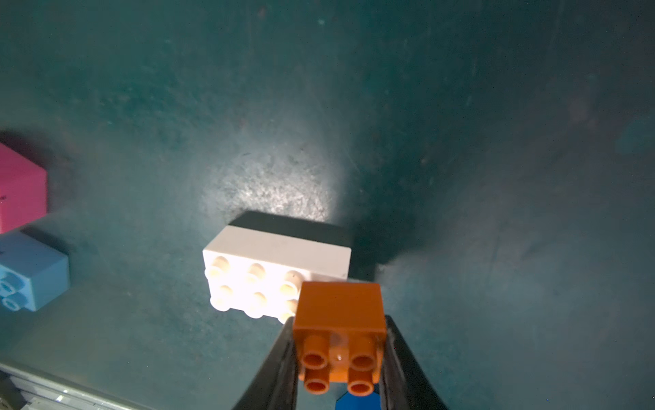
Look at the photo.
Tell me if the orange square brick would slide into a 2in opening without touching the sides. Return a boolean.
=> true
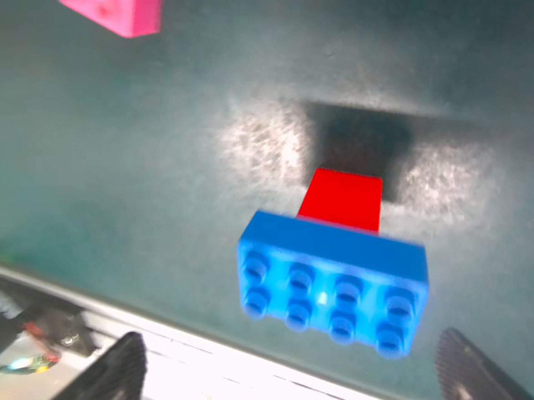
Tell me if the blue brick would slide into a 2.5in opening without touching the sides. Return a boolean.
=> true
